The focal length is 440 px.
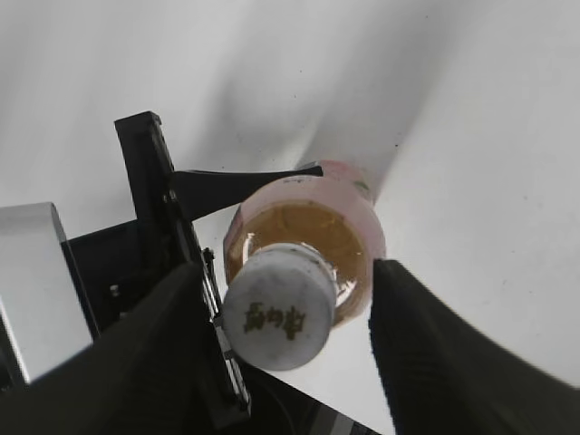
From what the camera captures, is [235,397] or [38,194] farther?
[38,194]

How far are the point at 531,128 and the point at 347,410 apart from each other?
10.04 inches

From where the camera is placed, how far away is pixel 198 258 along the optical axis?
21.6 centimetres

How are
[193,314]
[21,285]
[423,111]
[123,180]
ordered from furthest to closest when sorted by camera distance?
1. [123,180]
2. [423,111]
3. [21,285]
4. [193,314]

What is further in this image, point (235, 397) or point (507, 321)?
point (507, 321)

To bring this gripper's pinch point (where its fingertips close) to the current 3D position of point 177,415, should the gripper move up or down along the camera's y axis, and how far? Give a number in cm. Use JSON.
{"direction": "down", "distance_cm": 2.1}

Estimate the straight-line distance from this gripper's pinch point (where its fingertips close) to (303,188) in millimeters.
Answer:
53

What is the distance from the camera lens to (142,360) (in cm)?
7.5

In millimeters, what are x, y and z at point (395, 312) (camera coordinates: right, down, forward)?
(22, 24, 96)

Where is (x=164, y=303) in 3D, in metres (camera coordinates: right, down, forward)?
(-0.027, 0.021, 0.094)

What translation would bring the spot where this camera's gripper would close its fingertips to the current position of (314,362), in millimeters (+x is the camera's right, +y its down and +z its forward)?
(19, 104, 237)

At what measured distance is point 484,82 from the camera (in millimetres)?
304

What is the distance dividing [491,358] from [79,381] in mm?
66

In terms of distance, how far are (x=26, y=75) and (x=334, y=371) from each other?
338mm

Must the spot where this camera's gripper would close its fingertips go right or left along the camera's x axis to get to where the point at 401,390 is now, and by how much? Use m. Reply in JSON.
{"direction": "right", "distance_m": 0.025}

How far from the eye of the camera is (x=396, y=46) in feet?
1.01

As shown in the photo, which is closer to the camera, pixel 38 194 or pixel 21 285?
pixel 21 285

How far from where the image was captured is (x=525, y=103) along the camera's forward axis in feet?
0.99

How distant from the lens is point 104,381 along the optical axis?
6.8 centimetres

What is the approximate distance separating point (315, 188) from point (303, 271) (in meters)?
0.05

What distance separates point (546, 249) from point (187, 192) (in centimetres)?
25.7

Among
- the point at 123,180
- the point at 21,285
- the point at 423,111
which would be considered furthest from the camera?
the point at 123,180

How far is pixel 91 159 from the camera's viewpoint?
13.99 inches

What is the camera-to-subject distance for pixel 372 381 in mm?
354

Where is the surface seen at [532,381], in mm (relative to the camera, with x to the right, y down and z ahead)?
(36, 27, 68)

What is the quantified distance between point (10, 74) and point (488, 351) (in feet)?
1.31

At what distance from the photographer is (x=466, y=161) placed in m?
0.32
